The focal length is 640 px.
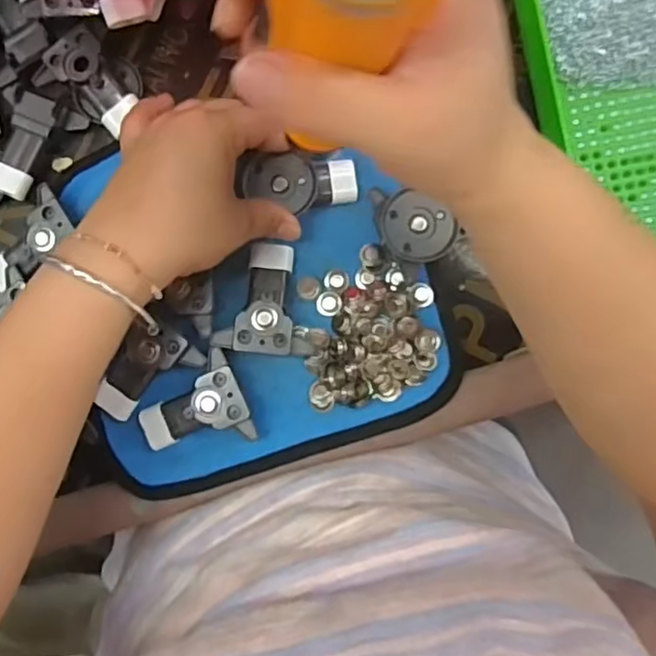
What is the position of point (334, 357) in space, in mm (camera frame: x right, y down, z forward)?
(1, 17, 380)

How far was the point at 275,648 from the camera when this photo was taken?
10.10 inches

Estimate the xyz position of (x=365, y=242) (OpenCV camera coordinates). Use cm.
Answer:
(1.9, -5.1, 38.2)

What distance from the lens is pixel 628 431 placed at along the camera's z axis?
27.0 centimetres

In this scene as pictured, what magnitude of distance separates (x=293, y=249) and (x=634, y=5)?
0.23m

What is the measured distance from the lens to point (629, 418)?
266 mm

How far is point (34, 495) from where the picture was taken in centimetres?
27.4

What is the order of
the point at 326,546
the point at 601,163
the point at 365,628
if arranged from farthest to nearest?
the point at 601,163 → the point at 326,546 → the point at 365,628

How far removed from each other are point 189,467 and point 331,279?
0.458 feet

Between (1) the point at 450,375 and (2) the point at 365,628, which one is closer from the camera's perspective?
(2) the point at 365,628

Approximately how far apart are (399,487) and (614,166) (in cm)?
21.7

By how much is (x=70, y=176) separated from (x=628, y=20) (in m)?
0.33

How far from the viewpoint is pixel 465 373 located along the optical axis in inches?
15.09

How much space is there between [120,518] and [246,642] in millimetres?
145

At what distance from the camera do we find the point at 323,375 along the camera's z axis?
0.38 metres

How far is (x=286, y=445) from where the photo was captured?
14.69 inches

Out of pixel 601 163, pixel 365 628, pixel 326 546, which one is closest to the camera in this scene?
pixel 365 628

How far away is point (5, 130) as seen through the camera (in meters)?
0.37

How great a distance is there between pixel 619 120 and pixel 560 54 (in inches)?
1.97

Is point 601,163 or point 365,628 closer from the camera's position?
point 365,628

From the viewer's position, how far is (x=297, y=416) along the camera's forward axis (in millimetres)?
380

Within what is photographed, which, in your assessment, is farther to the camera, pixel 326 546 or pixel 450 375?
pixel 450 375

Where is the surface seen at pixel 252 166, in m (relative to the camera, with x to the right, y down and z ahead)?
(-0.045, -0.092, 0.359)
